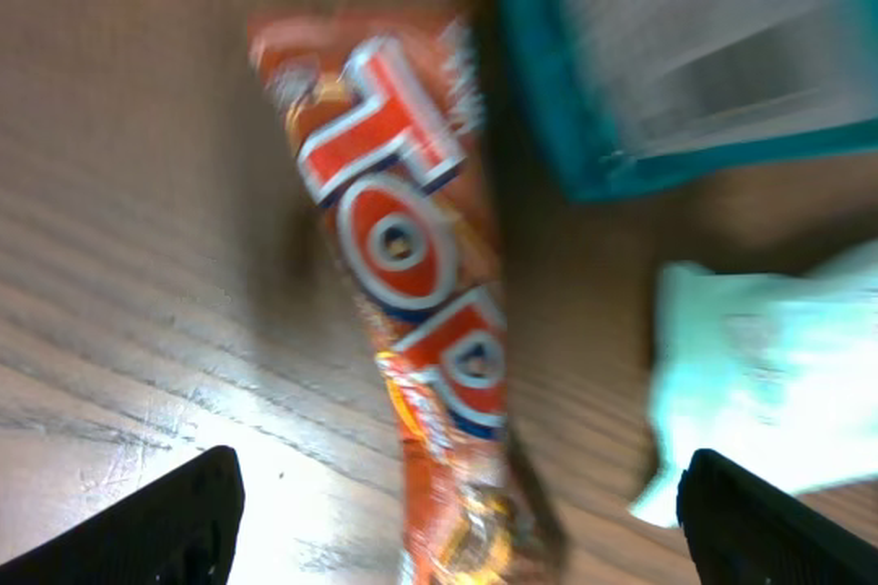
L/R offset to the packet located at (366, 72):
left by 0.8 inches
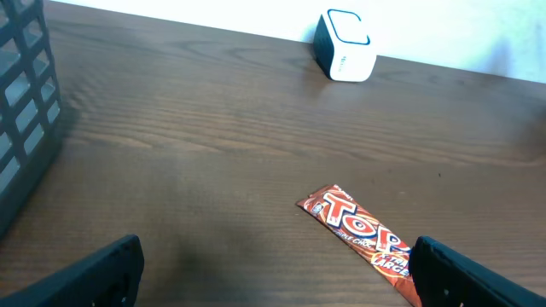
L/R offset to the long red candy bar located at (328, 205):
right by 2.2 inches
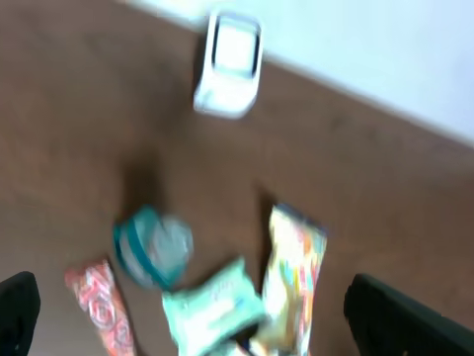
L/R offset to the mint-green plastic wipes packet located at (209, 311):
right by 0.9 inches
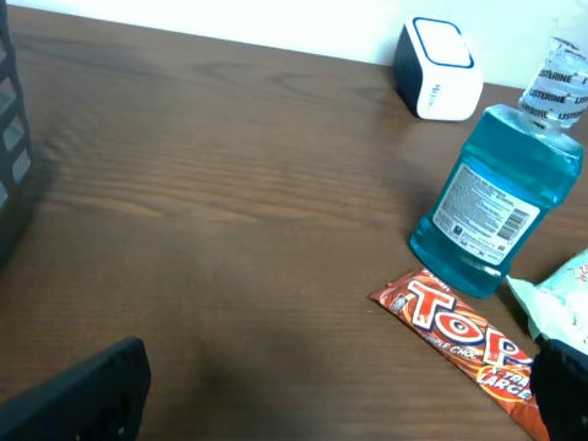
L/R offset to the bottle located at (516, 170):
right by 4.3 inches
